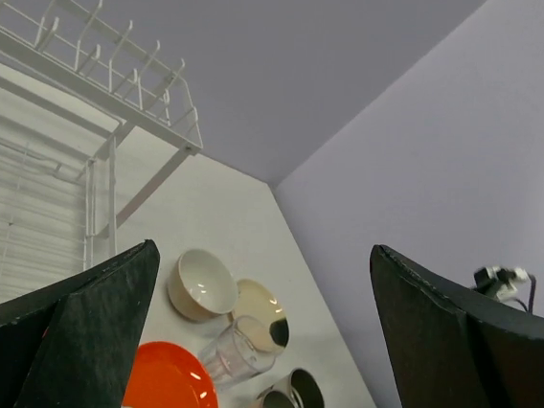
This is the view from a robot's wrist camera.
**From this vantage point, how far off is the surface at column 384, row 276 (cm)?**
~13.0cm

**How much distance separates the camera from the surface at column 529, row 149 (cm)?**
~80.2cm

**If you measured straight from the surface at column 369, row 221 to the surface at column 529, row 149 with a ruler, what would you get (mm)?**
~394mm

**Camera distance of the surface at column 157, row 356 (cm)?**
~48.9cm

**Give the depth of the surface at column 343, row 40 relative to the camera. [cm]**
~86.7cm

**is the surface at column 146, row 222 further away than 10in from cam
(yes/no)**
yes

